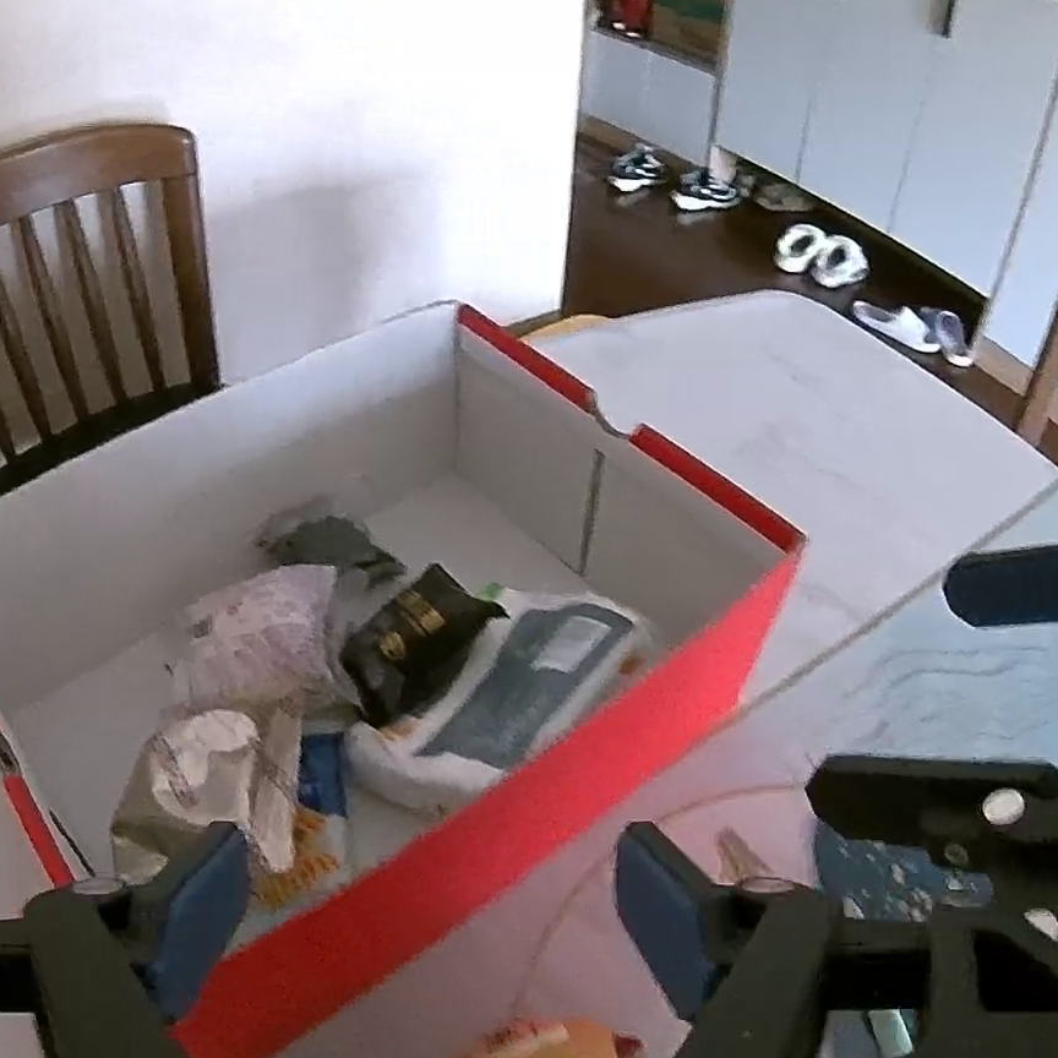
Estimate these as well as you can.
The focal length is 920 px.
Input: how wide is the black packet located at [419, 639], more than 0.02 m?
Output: Yes
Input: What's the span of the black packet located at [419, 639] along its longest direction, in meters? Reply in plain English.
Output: 0.063 m or so.
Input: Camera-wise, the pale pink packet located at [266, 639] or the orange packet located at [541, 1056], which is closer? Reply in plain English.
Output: The orange packet is nearer the lens.
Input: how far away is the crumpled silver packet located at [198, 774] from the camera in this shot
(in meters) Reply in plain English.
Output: 0.322 m or so.
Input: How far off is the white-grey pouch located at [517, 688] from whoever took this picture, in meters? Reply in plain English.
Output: It's 0.354 m away.
